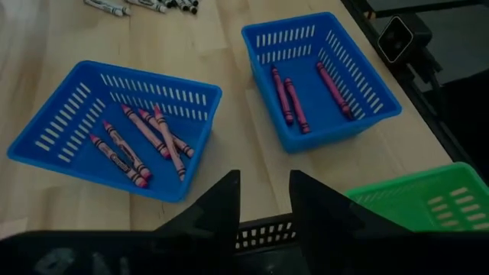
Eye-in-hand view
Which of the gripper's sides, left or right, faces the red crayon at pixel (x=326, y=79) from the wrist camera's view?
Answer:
right
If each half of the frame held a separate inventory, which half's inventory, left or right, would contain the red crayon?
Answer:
right
